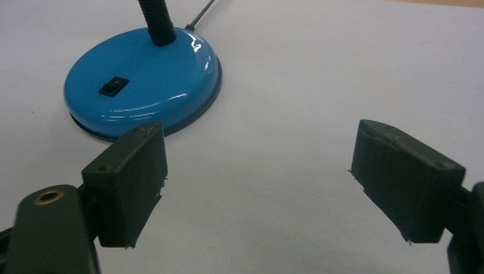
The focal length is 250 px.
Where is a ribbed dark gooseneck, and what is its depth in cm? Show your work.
Location: (156, 34)
Opposite edges: (147, 24), (169, 17)
Size in pixels = sqrt((169 - 147)^2 + (24 - 17)^2) = 23 px
Real size: about 2.1 cm
Depth = focal length * real size / size in pixels = 250 * 2.1 / 23 = 22.8 cm
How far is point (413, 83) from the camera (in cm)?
22.3
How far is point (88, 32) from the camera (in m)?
0.310
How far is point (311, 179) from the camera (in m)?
0.171
